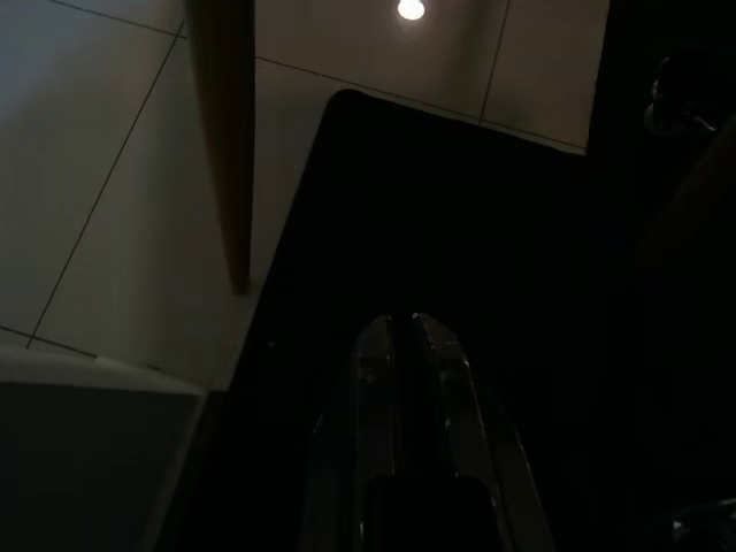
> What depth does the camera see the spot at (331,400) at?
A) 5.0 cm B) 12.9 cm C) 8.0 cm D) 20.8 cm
C
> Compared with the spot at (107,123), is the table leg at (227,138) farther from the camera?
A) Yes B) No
B
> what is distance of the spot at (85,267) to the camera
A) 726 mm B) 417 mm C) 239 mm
A
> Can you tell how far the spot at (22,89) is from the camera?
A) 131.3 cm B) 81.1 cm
B
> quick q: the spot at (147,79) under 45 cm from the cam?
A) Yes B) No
B
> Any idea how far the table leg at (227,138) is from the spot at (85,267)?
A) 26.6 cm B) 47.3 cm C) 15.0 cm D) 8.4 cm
B
